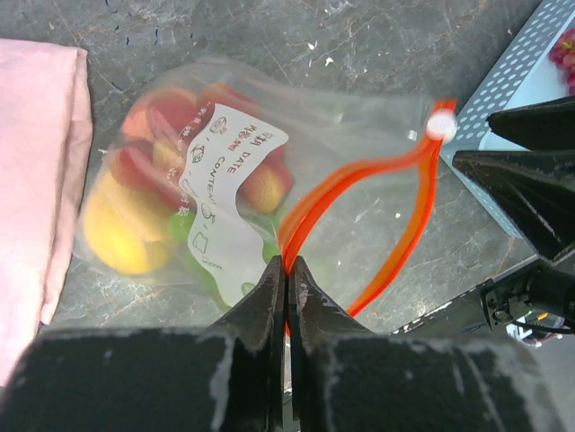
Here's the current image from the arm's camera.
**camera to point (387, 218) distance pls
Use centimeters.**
Close to 44.0 centimeters.

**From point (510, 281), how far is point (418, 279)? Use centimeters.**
Close to 16.2 centimeters.

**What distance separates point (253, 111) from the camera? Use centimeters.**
Around 35.4 centimeters.

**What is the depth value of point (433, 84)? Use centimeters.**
That's 43.3 centimeters.

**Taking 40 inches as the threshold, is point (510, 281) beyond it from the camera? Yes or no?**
no

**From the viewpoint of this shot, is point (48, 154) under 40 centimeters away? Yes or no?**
yes

